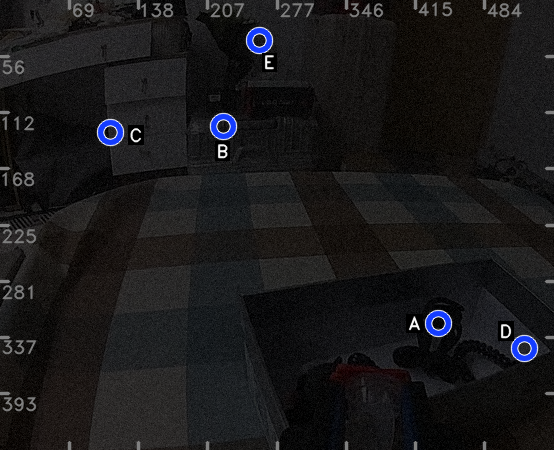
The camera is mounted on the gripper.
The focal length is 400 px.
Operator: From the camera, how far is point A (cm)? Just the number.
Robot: 23
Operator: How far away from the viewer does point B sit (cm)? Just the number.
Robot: 136
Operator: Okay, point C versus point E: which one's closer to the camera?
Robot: point C
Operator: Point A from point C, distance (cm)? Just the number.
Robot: 160
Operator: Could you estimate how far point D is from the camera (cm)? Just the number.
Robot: 22
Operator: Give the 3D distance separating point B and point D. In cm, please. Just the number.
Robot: 127
